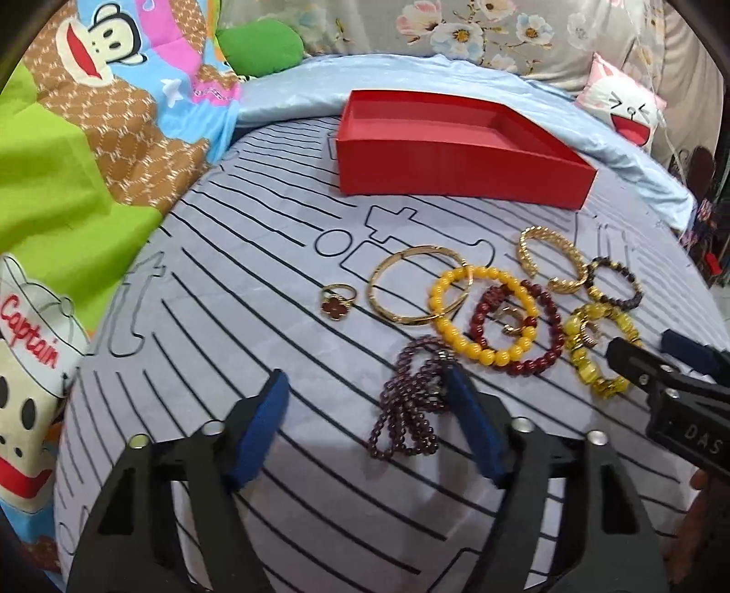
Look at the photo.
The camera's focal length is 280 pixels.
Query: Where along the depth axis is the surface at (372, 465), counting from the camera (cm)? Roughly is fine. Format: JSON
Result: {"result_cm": 10}
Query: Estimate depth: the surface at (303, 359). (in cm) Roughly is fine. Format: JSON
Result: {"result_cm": 13}
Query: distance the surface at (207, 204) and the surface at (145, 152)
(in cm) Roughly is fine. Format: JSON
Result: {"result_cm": 16}
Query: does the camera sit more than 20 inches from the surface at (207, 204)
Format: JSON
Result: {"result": false}
